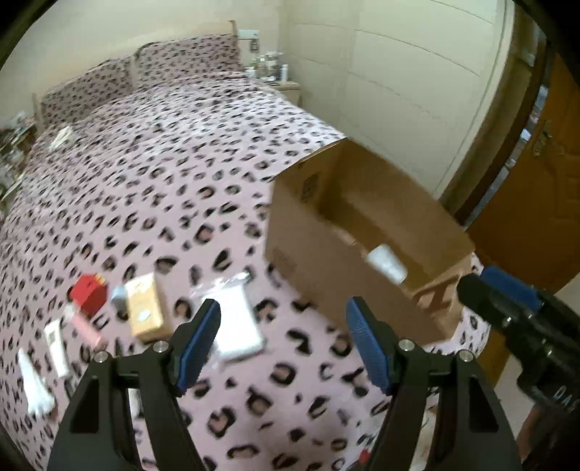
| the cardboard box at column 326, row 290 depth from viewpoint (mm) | 255 |
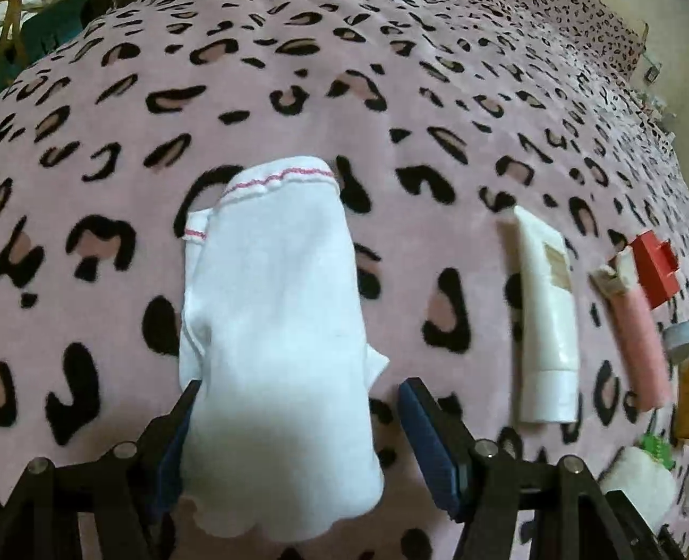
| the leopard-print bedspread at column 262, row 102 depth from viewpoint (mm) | 161 |
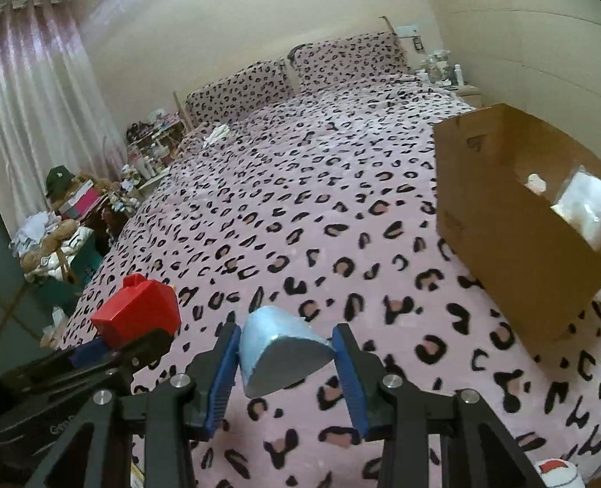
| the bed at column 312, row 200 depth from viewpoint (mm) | 527 |
